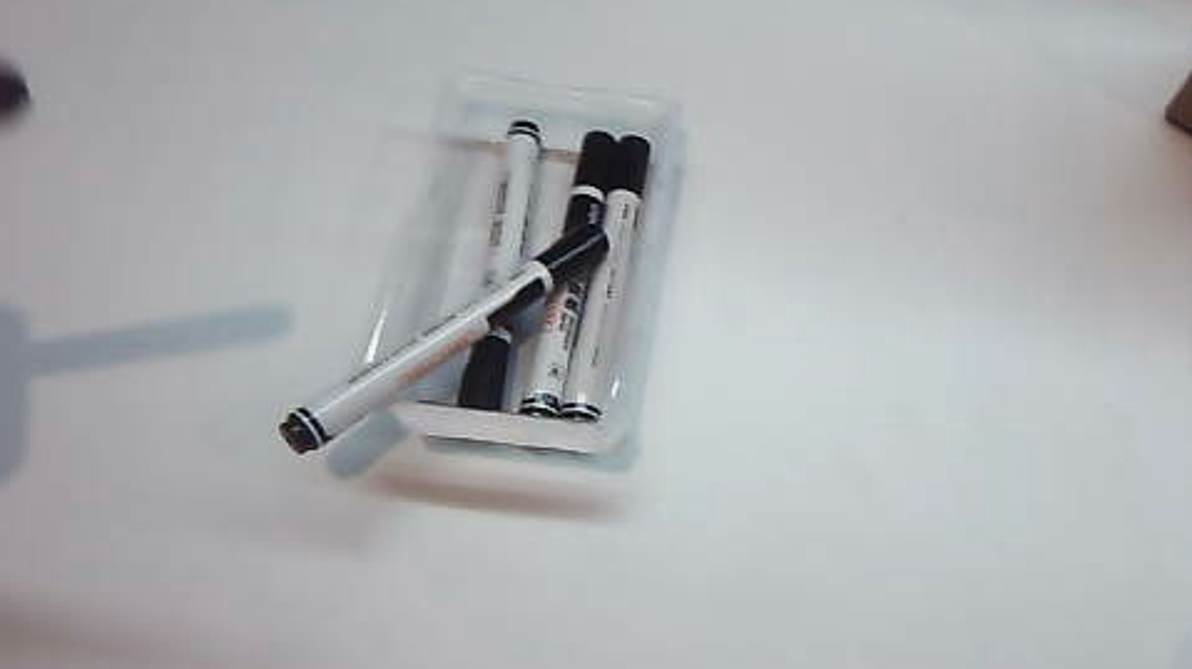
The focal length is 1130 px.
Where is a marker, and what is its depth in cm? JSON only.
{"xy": [374, 386], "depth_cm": 40.1}
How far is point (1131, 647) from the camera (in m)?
0.424
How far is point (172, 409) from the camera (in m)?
0.435
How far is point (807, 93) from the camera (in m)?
0.549
